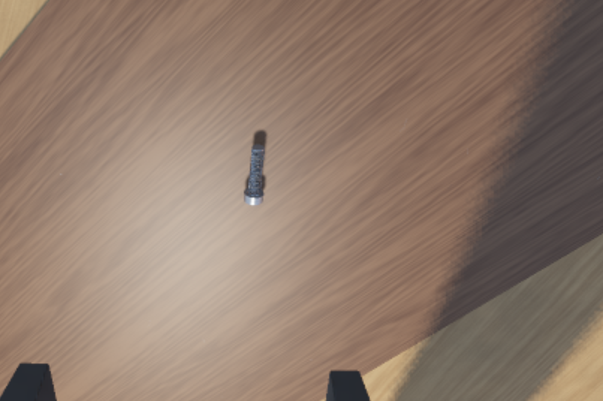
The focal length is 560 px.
Measured along the approach axis, the fingertips are short of the bolt near x=255, y=177 by 12.1 centimeters.
The depth at point x=355, y=217 is 27.0 centimeters.
The gap between the jaw tips and point x=594, y=228 is about 22.5 centimeters.
To be in line with the bolt near x=255, y=177, the fingertips should slide 1.9 centimeters to the right.
